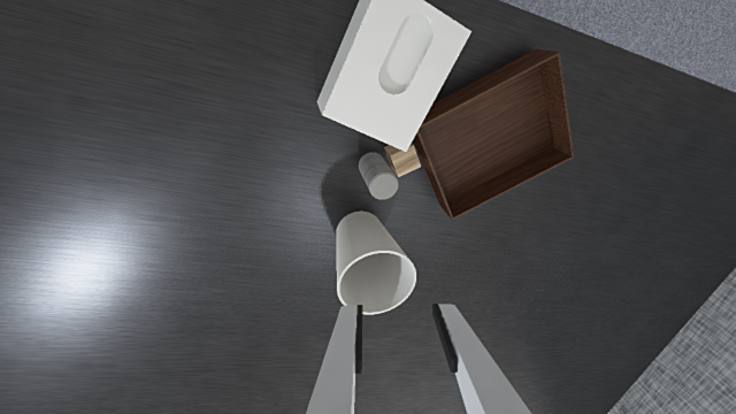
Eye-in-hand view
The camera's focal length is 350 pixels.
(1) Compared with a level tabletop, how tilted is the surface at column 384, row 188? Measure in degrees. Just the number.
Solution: 0
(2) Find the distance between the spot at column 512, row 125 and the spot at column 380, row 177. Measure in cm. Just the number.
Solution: 20.6
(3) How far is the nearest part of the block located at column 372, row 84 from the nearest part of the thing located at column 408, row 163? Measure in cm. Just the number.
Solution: 1.0
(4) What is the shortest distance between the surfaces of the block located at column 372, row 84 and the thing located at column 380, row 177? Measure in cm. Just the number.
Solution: 2.7
